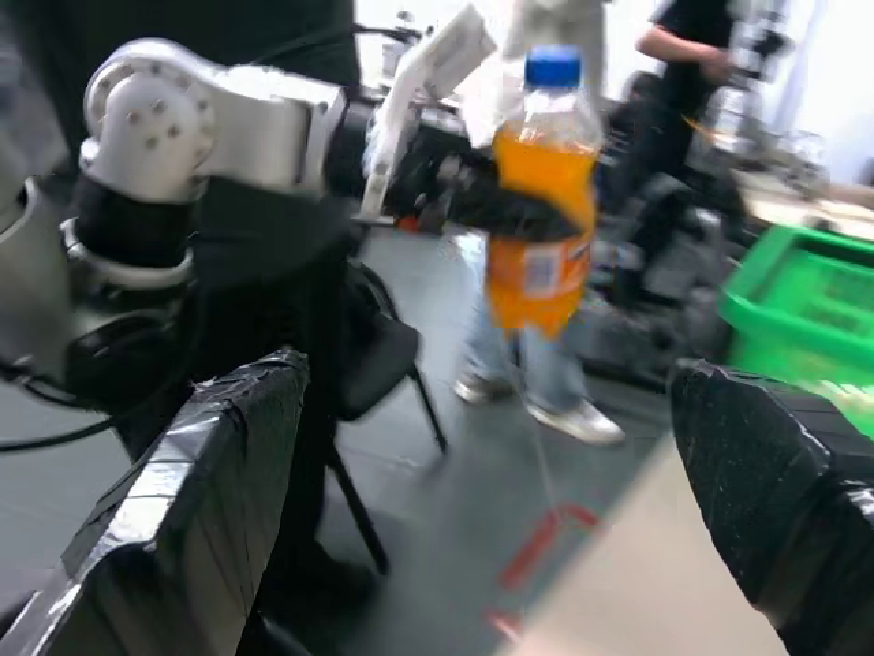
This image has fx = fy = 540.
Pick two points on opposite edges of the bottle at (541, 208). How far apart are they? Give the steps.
Physical size: about 16.5 cm
Edge pixels: (531, 327), (557, 46)
Size in pixels = sqrt((557 - 531)^2 + (327 - 46)^2) = 282 px
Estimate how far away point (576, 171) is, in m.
0.29
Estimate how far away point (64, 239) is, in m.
0.30
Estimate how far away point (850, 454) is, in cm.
6.3
